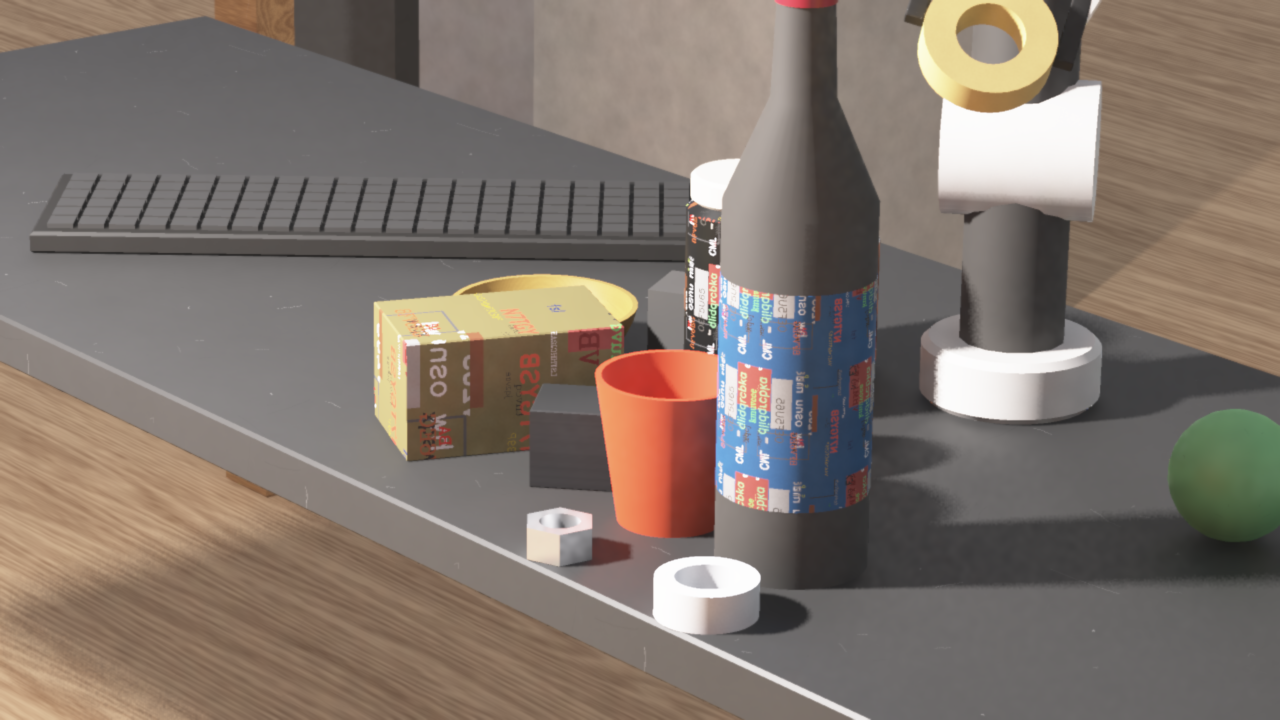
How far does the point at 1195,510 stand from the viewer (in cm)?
188.5

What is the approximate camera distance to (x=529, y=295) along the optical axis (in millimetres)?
2059

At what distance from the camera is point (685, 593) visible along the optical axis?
1.79 meters

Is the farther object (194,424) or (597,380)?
(194,424)

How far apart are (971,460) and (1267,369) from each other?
238.6cm

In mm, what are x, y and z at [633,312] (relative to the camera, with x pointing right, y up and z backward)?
(-4, 27, -2129)

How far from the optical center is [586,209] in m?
2.38

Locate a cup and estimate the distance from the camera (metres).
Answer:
[661, 440], 1.878 metres

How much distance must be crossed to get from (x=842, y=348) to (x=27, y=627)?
1.92 metres

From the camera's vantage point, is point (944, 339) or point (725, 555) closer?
point (725, 555)

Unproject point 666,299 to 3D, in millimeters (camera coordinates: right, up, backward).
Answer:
(15, 34, -2123)

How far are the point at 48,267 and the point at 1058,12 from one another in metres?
0.66

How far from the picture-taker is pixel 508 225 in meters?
2.36

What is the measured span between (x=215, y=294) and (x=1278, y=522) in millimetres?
694

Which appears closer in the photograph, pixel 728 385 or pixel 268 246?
pixel 728 385

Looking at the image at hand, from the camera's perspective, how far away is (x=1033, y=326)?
2.07m

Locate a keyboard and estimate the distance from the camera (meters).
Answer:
[364,217], 2.358 meters

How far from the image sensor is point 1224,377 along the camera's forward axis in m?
2.15

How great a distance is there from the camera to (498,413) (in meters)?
2.01
